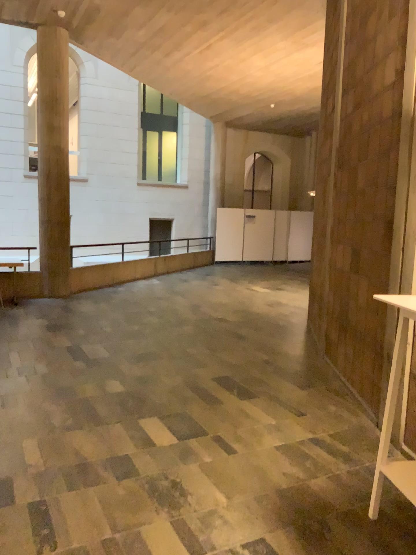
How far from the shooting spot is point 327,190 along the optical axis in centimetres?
498

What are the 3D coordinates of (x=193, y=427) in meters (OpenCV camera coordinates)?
(-0.12, 1.12, 3.44)

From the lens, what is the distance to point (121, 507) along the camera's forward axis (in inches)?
96.7

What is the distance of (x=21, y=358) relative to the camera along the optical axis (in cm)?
490

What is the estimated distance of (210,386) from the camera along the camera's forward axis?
4.27m

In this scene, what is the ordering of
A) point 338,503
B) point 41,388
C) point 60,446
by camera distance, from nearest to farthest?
1. point 338,503
2. point 60,446
3. point 41,388

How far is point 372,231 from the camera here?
3740mm

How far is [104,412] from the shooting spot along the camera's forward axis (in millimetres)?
3643

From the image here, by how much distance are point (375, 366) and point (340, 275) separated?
4.35ft

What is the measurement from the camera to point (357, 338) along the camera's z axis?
13.1 ft

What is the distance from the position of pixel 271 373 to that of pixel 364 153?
225cm

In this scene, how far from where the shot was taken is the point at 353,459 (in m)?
3.05

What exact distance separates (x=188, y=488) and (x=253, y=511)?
1.34 feet

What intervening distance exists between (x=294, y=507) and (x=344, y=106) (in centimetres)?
369

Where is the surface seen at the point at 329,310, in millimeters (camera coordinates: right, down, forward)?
(1292, 366, 4977)

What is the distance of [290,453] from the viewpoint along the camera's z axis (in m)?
3.11

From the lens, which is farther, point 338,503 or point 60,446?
point 60,446

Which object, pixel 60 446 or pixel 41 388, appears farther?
pixel 41 388

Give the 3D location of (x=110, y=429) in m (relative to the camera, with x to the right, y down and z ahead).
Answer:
(-0.71, 1.11, 3.35)

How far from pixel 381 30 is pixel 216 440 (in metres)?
3.40

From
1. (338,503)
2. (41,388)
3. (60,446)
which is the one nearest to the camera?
(338,503)

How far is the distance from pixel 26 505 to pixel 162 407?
4.77ft
